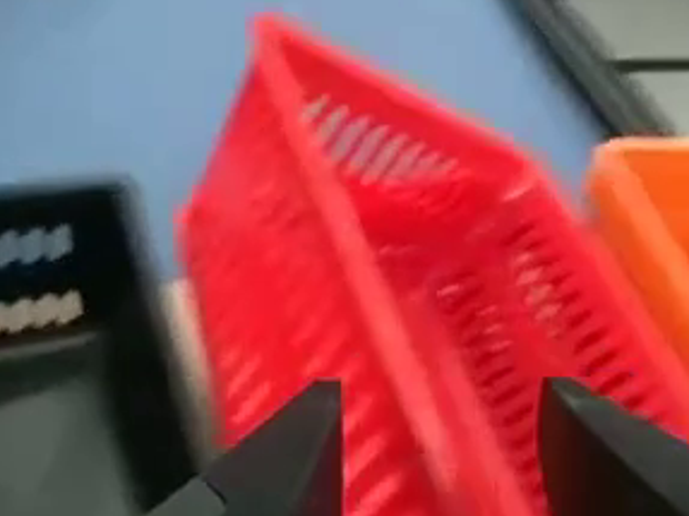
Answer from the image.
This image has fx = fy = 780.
[request] what is distance of point 82,104 to the camera
A. 46.8 inches B. 26.9 inches C. 81.3 inches D. 15.5 inches
[reply] D.
[request] From where this photo was taken, how far away is point 495,399?
A. 9.5 inches B. 20.0 inches C. 4.5 inches D. 2.1 inches
[reply] A.
[request] how much deeper in the frame is point 162,133 than point 66,385
A. 6.2 inches B. 3.9 inches
[reply] A.
[request] Where along the depth axis is point 303,8, counting from the camera?
A. 39.7 inches B. 81.7 inches C. 19.3 inches
[reply] C.
[request] Let me know whether point 476,351 is farther from the camera than 5.6 inches.
A. Yes B. No
[reply] A.
[request] How far is point 114,404 from me, looking through this camera?
A. 4.5 inches B. 8.9 inches
[reply] B.
[request] Calculate the distance from point 66,385 to point 495,399.
A. 1.1 inches B. 5.1 inches C. 1.8 inches D. 3.1 inches
[reply] B.
